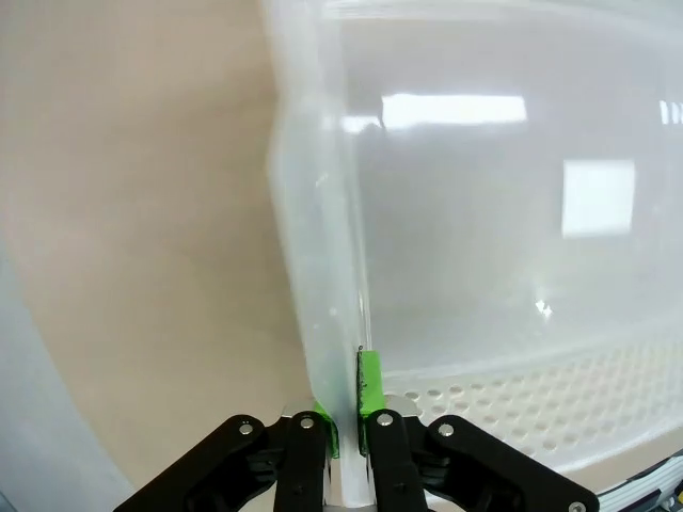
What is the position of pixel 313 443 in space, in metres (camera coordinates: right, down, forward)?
(-0.007, 0.047, 0.092)

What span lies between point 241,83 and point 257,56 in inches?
0.55

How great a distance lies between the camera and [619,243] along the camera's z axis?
17.5 centimetres

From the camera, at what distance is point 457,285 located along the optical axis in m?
0.183

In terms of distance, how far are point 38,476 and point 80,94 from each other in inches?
14.53

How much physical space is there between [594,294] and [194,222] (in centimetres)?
21.5

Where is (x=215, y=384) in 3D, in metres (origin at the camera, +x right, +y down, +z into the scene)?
(-0.071, 0.070, 0.204)

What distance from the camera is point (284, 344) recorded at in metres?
0.194

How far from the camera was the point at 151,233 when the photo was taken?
0.174 m

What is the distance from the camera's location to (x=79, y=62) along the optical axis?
143 millimetres

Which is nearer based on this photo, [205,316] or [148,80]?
[148,80]

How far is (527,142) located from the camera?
158 millimetres

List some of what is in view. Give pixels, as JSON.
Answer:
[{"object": "basket", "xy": [534, 400]}]

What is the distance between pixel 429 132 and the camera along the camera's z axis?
0.519ft

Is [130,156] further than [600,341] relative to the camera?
No

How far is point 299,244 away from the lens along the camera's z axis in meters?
0.174

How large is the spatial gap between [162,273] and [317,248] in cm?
8.1

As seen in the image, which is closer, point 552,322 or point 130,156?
point 130,156
